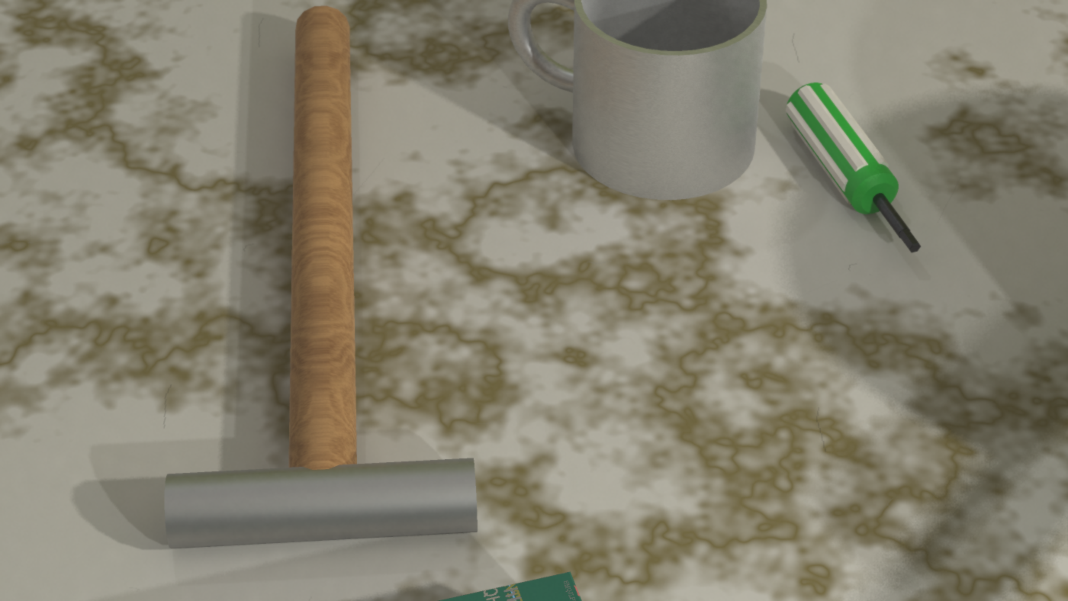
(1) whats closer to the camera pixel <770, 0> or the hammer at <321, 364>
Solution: hammer at <321, 364>
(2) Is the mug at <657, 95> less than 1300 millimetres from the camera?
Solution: Yes
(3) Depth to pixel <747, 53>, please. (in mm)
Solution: 905
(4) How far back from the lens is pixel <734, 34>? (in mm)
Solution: 956
